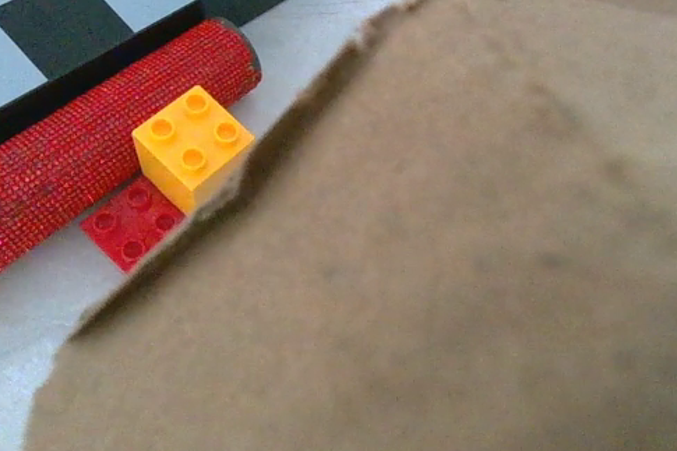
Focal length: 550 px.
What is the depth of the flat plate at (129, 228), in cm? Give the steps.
Physical size ≈ 3.1 cm
Edges: (102, 250), (159, 193)
Apparent size = √((159 − 102)² + (250 − 193)²) = 81 px
Distance from the camera = focal length × physical size / apparent size = 550 × 3.1 / 81 = 21.0 cm
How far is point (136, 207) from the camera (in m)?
0.22
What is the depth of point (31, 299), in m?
0.22
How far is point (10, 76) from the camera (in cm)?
21.0
